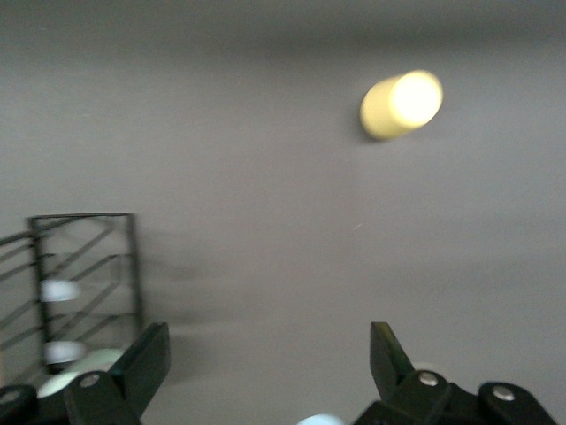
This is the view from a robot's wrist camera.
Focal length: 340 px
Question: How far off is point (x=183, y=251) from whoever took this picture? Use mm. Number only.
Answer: 475

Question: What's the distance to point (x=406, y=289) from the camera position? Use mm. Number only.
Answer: 503

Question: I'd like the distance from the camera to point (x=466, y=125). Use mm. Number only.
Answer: 471

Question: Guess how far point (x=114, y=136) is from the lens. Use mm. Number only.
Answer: 445

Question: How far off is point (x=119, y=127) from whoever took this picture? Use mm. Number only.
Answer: 443

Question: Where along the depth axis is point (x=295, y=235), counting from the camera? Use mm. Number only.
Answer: 480

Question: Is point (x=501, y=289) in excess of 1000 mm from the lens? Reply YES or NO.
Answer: NO

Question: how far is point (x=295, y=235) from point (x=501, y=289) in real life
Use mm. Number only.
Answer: 325

